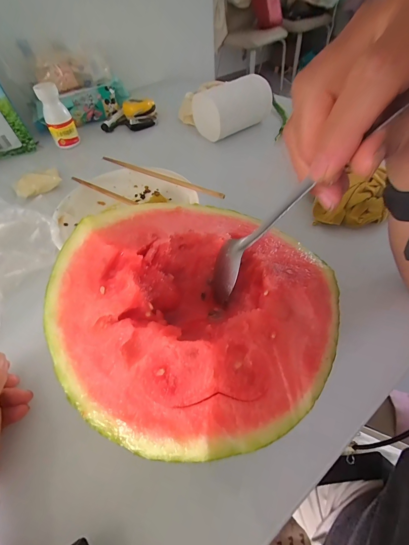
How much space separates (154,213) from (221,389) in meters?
0.152

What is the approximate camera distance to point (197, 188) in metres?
0.391

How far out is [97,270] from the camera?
7.45 inches

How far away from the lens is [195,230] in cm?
22.8

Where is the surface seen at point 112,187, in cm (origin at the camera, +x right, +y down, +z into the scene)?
(-15.5, -14.4, 44.7)

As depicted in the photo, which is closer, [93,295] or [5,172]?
[93,295]

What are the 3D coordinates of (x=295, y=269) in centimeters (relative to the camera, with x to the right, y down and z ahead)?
(7.3, -0.3, 21.3)

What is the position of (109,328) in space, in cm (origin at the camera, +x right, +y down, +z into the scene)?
(-6.2, 3.6, 17.4)

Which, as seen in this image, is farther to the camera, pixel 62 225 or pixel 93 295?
pixel 62 225

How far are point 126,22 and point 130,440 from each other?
0.767 metres

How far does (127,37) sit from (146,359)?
2.441 ft

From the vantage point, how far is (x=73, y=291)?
188 mm

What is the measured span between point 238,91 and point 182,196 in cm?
19.3

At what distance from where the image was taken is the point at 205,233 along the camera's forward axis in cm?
22.7

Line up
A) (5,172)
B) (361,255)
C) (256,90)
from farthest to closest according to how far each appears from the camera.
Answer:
(5,172) > (256,90) > (361,255)

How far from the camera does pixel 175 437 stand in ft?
0.473

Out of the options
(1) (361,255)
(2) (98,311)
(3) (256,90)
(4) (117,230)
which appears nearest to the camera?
(2) (98,311)

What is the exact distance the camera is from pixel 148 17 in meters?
0.533

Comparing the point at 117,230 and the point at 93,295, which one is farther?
the point at 117,230

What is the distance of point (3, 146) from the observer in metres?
0.546

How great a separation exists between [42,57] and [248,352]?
0.753m

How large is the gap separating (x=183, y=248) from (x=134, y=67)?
67.1 cm

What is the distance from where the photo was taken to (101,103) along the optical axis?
0.619 m
